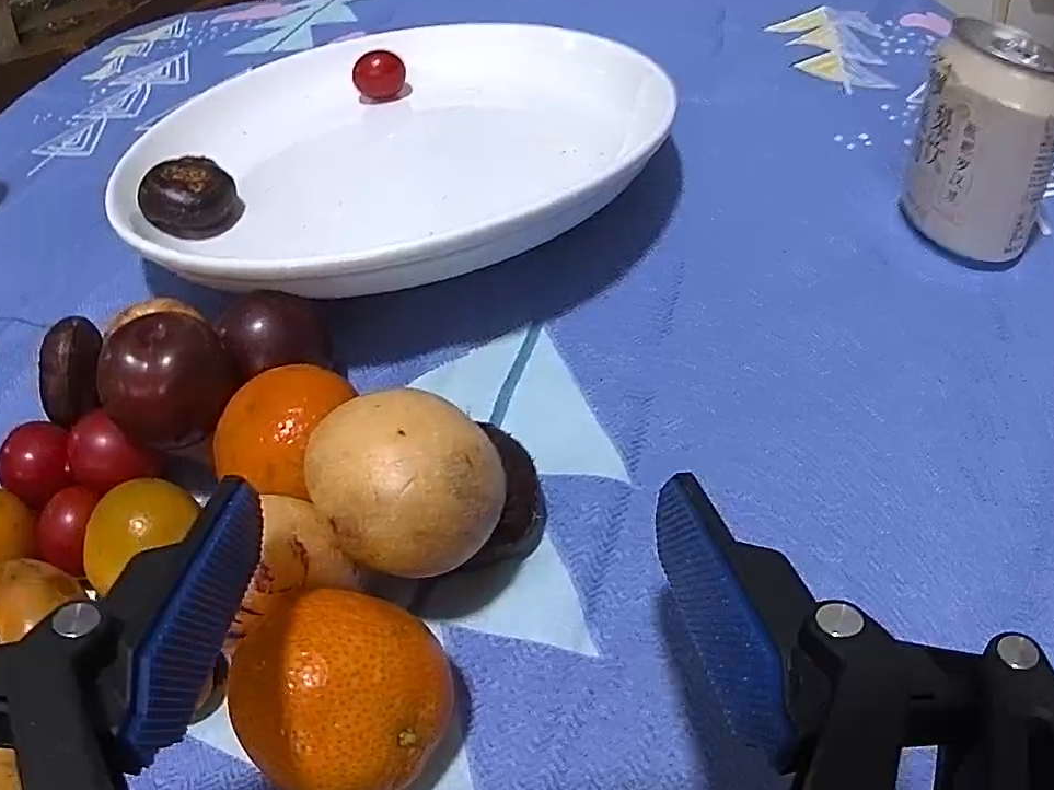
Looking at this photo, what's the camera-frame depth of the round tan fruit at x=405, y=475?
13.2 cm
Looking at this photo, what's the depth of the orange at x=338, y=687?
10.6 cm
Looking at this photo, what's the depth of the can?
18.0 cm
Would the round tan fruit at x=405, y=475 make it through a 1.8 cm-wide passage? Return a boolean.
False
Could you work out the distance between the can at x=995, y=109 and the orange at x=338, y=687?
26.8 cm
